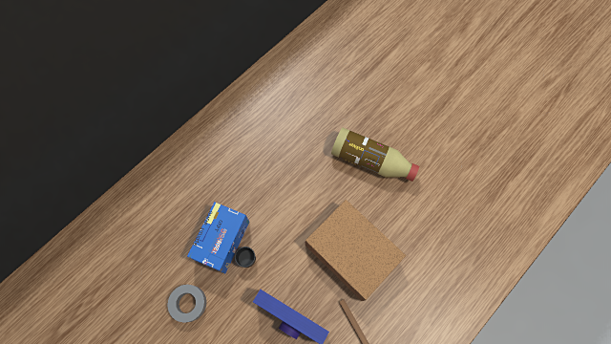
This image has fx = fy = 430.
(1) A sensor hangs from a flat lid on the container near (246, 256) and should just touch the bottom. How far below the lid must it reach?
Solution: 23 mm
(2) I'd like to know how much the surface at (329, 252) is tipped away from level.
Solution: 0°
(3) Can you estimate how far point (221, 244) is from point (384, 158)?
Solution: 309 mm
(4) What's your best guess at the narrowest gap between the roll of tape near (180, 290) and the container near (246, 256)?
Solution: 73 mm
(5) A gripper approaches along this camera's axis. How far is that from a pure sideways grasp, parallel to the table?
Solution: 71°
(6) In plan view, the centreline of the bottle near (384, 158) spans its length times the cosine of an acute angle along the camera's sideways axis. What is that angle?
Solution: 24°
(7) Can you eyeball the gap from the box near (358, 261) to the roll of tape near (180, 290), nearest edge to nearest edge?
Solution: 186 mm
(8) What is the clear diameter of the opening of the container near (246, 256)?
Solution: 31 mm
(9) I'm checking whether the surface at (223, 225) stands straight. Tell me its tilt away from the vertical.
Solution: 90°
